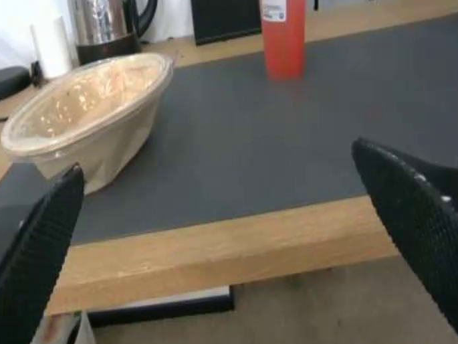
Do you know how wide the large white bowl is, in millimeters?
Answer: 123
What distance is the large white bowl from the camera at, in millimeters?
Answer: 268
